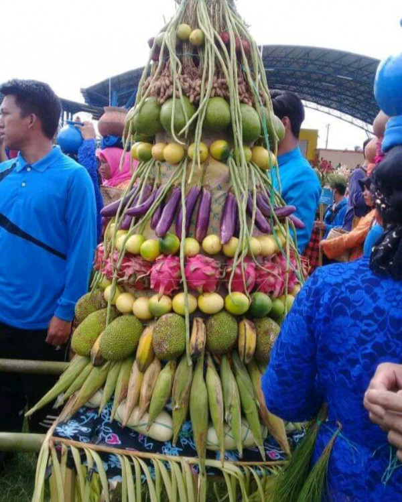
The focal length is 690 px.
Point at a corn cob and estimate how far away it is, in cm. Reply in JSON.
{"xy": [199, 411], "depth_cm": 197.6}
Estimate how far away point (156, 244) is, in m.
2.097
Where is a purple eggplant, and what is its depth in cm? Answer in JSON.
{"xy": [204, 214], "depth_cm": 209.9}
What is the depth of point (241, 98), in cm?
216.9
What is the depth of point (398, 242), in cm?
156.1
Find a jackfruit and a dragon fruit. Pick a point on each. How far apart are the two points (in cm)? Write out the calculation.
Jackfruit: at (90, 331), depth ≈ 216.0 cm
Dragon fruit: at (165, 275), depth ≈ 204.7 cm
Gap in the image plane ≈ 29.9 cm
Depth gap = 216.0 - 204.7 = 11.3 cm
Distance = √(gap in the image plane² + depth gap²) = √(29.9² + 11.3²) = 32.0 cm
